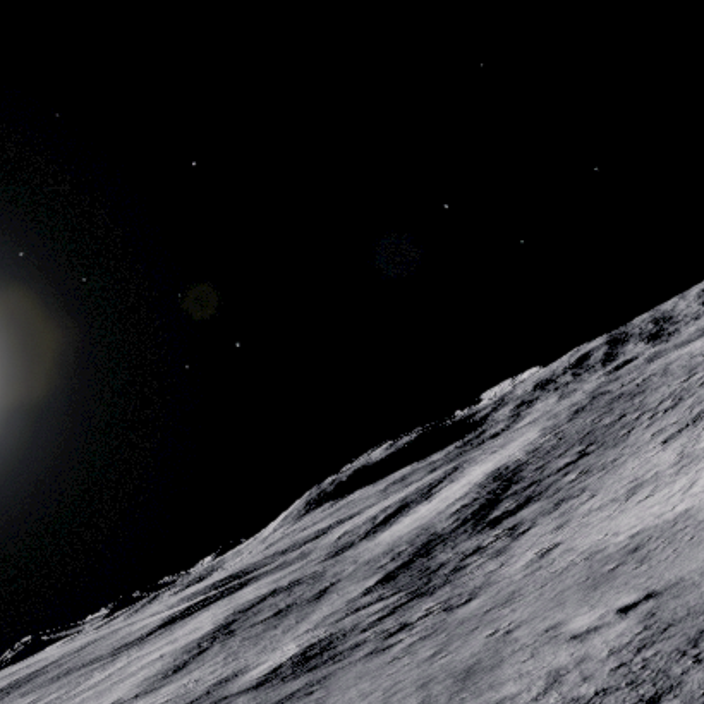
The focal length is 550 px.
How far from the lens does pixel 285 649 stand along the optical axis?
23.8 metres

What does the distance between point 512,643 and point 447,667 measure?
5.45 feet

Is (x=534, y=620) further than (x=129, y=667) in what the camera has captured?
No

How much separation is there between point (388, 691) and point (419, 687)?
0.98m

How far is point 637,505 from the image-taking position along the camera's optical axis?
70.6 ft

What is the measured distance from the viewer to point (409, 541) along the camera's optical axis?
115 feet

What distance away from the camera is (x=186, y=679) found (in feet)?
86.2

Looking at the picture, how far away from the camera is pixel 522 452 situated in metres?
45.2

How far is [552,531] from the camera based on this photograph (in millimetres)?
23870

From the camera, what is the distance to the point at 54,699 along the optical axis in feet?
129

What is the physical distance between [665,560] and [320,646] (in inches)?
496

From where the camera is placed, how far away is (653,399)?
38439mm

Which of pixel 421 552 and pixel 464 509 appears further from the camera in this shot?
pixel 464 509

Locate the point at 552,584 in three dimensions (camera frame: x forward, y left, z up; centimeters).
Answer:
(1744, -544, -640)

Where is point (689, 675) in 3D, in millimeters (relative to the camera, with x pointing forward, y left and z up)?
(10019, -5087, -4892)

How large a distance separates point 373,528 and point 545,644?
4198 centimetres

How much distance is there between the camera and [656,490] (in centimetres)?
2229

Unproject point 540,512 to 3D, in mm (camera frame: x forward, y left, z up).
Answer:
(27674, -8270, -7067)

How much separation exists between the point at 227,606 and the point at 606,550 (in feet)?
112

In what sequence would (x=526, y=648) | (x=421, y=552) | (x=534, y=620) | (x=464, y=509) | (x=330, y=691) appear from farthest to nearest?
1. (x=464, y=509)
2. (x=421, y=552)
3. (x=330, y=691)
4. (x=534, y=620)
5. (x=526, y=648)

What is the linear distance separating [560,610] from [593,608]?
104 centimetres

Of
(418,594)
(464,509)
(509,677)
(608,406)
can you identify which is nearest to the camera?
(509,677)
